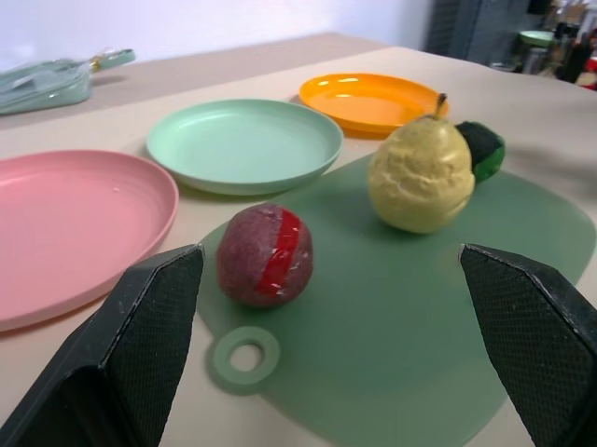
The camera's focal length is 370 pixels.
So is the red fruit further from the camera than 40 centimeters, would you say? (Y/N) N
